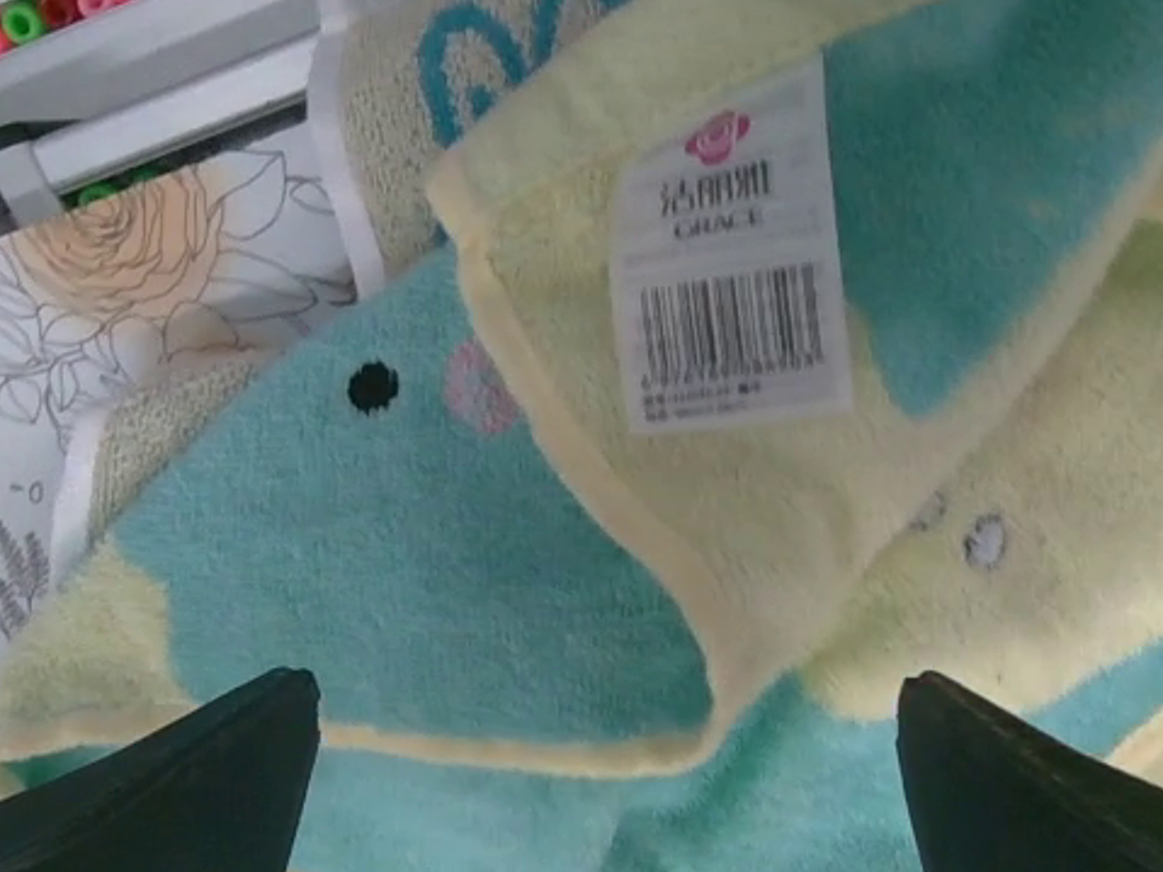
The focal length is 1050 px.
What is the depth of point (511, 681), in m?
0.17
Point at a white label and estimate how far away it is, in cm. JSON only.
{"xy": [729, 304], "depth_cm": 14.5}
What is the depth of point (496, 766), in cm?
17.0
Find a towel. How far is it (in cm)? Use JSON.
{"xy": [608, 620], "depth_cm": 16.4}
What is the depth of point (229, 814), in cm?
11.3
